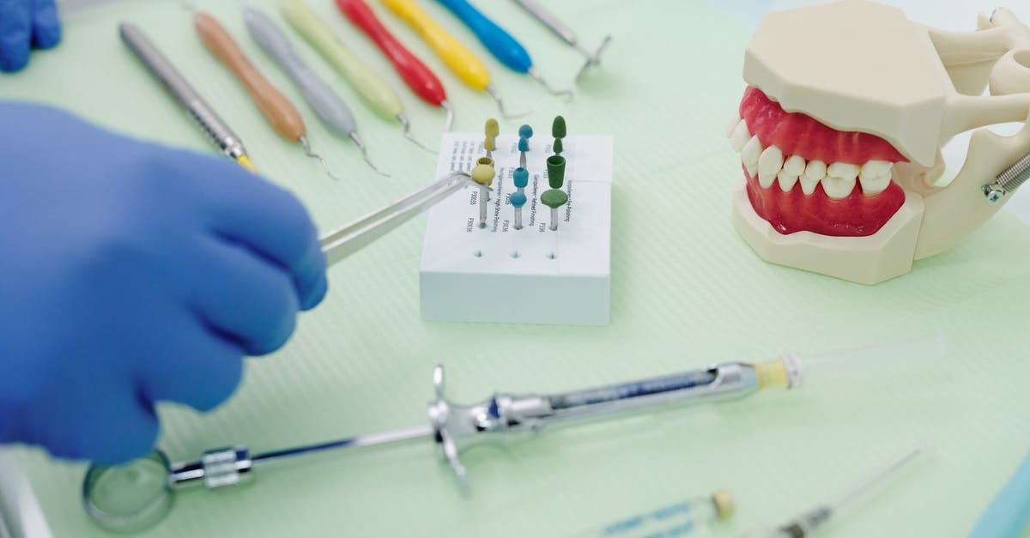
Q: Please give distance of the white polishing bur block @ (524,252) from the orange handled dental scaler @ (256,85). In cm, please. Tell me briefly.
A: Around 12.7 centimeters.
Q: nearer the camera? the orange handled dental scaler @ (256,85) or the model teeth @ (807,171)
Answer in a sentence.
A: That's the model teeth.
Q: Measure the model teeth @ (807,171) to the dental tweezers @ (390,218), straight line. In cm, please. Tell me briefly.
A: Around 11.3 centimeters.
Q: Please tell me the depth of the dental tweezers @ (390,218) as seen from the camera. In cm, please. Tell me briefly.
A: Around 42.0 centimeters.
